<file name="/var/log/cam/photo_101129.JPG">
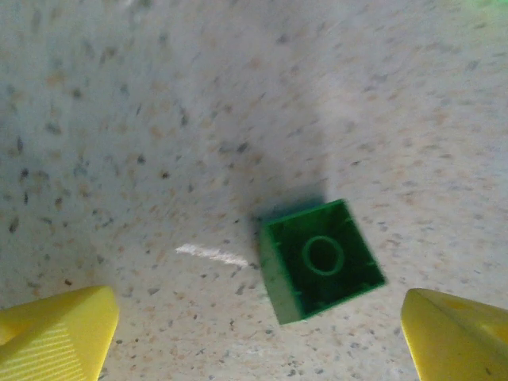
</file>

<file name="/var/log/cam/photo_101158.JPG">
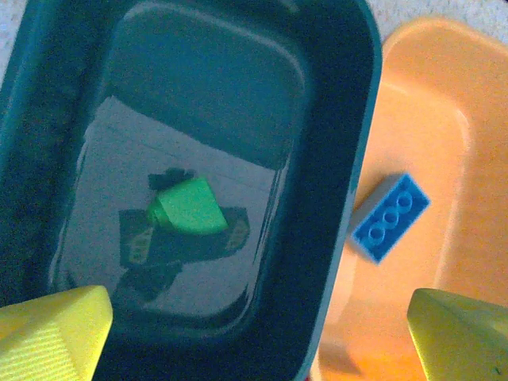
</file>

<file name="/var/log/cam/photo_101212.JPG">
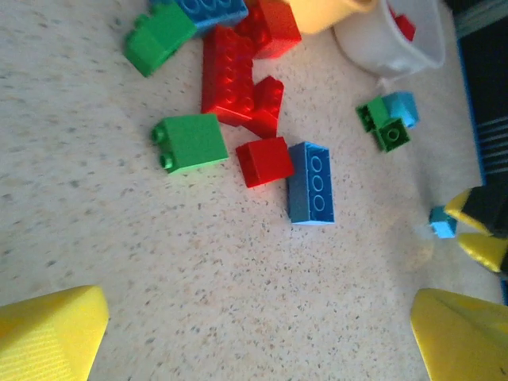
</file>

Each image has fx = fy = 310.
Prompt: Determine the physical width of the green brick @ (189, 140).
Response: ~4.1 cm

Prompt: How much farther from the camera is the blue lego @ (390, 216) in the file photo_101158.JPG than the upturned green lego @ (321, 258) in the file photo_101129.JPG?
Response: 11.9 cm

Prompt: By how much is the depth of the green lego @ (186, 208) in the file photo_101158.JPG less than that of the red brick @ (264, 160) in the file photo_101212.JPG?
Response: 5.1 cm

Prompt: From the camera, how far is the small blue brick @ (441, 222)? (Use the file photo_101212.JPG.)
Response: ~40.8 cm

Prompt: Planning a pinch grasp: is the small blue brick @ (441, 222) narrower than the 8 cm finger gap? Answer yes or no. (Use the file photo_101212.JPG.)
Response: Yes

